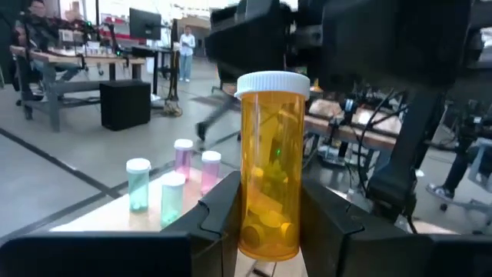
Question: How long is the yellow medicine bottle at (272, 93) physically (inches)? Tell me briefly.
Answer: End to end, the yellow medicine bottle at (272, 93) spans about 2.5in.

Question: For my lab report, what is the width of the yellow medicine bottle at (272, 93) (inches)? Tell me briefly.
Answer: A grasp on the yellow medicine bottle at (272, 93) requires a jaw opening of about 0.8in.

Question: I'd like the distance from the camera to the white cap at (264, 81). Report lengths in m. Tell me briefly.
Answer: The estimated depth of the white cap at (264, 81) from the camera is 0.086m.

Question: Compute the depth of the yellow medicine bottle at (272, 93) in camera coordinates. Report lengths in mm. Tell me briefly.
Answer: The yellow medicine bottle at (272, 93) lies at roughly 86mm from the camera.

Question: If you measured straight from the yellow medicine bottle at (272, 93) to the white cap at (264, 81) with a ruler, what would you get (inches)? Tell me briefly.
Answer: Between the yellow medicine bottle at (272, 93) and the white cap at (264, 81), the distance is 0.2in.

